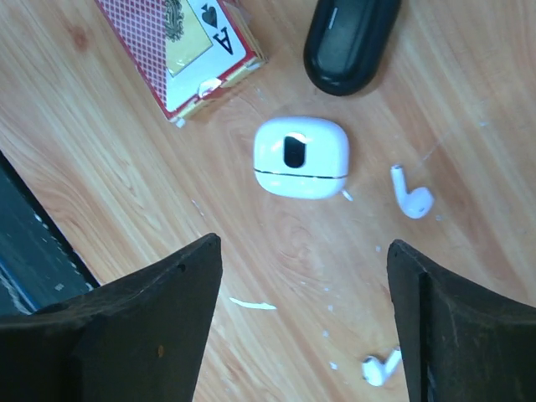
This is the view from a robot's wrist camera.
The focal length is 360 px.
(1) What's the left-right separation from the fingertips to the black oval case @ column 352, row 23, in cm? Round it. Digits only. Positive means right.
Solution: 2
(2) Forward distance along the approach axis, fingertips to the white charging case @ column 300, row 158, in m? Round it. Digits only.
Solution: 0.06
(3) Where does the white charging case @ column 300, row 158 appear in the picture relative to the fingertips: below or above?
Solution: above
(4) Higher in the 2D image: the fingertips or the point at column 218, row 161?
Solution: the point at column 218, row 161
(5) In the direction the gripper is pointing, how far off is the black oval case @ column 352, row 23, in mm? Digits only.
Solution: 89
